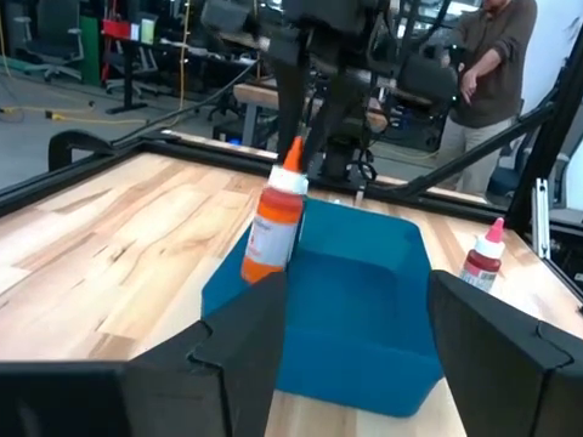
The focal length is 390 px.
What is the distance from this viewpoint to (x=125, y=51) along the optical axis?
14.430 feet

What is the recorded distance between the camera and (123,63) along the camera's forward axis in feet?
15.177

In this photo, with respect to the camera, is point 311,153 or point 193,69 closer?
point 311,153

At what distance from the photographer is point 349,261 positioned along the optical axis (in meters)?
0.503

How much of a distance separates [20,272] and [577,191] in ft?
12.696

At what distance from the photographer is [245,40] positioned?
29.7 centimetres

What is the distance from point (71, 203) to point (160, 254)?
0.549ft

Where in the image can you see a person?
[494,58]

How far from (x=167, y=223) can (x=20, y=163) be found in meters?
2.726

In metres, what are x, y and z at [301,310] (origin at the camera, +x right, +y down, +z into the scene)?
(0.011, 0.092, 0.395)

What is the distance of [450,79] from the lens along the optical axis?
0.845 ft

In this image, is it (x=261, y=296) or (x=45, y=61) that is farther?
(x=45, y=61)

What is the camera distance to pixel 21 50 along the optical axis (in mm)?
4751

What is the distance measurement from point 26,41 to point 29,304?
562.0 cm

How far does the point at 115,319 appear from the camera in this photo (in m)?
0.344

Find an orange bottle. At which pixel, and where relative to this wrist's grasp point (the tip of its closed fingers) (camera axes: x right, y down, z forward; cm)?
[275, 219], offset (-3.1, -2.0, 19.9)

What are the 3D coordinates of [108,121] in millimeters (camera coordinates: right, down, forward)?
(-1661, -883, 3736)

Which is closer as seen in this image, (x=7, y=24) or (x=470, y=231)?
(x=470, y=231)

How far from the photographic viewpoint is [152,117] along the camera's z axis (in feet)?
13.570
